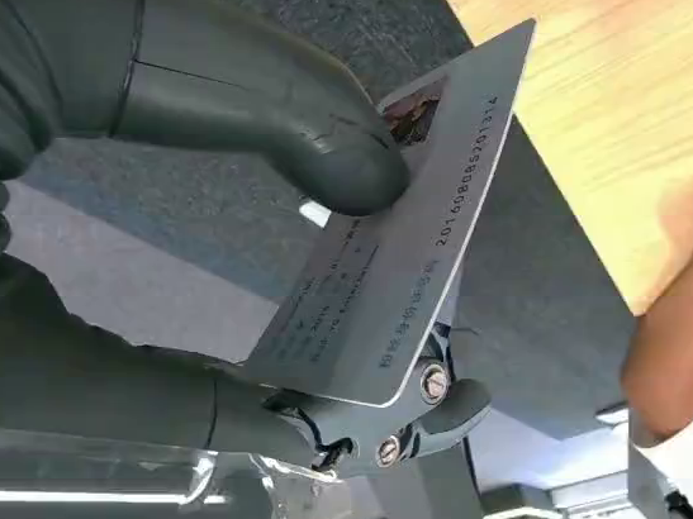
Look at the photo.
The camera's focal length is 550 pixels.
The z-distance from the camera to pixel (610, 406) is 3.53m.
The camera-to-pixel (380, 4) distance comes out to 1.08m.
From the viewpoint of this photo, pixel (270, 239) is 1.75m away.
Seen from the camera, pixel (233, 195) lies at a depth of 1.56m.
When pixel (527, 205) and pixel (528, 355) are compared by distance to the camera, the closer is pixel (527, 205).
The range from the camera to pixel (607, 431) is 3.98m.
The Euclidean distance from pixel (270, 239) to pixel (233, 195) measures 0.23m.
